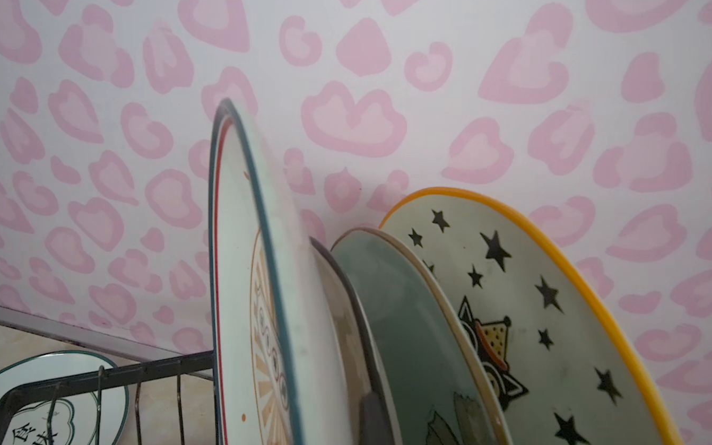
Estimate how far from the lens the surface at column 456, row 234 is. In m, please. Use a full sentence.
The camera sees the surface at column 456, row 234 at a depth of 0.192 m.

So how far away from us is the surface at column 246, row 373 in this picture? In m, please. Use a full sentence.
The range from the camera to the surface at column 246, row 373 is 0.193 m.

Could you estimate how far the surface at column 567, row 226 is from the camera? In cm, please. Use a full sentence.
The distance between the lens and the surface at column 567, row 226 is 36.4 cm.

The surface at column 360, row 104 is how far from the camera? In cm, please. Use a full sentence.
From the lens, the surface at column 360, row 104 is about 33.4 cm away.

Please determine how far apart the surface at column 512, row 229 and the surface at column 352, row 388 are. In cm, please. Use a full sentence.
The estimated distance from the surface at column 352, row 388 to the surface at column 512, row 229 is 9.0 cm.

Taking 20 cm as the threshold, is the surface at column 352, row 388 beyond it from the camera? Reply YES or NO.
NO

